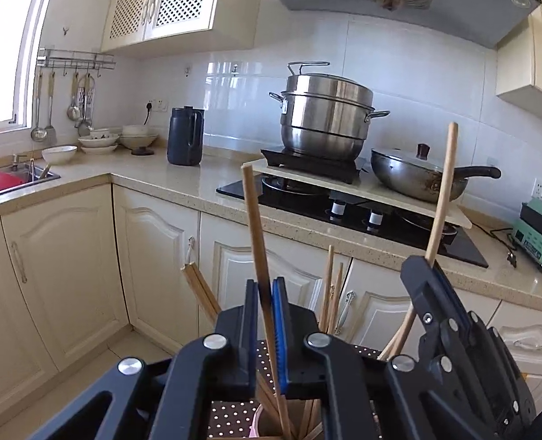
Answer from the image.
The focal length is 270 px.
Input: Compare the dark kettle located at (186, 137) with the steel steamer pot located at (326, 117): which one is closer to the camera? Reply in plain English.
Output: For the dark kettle located at (186, 137) versus the steel steamer pot located at (326, 117), closer to the camera is the steel steamer pot.
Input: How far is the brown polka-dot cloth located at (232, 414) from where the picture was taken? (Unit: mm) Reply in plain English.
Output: The z-distance from the camera to the brown polka-dot cloth located at (232, 414) is 266 millimetres.
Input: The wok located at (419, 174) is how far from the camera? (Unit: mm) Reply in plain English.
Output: The wok located at (419, 174) is at a depth of 620 millimetres.
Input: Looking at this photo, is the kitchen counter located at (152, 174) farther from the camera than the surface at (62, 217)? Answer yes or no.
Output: Yes.
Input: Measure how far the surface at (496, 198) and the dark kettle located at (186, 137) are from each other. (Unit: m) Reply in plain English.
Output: Measured in 3D, the distance from the surface at (496, 198) to the dark kettle located at (186, 137) is 1.309 metres.
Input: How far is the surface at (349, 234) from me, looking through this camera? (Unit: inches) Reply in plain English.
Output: In this image, the depth of the surface at (349, 234) is roughly 24.2 inches.
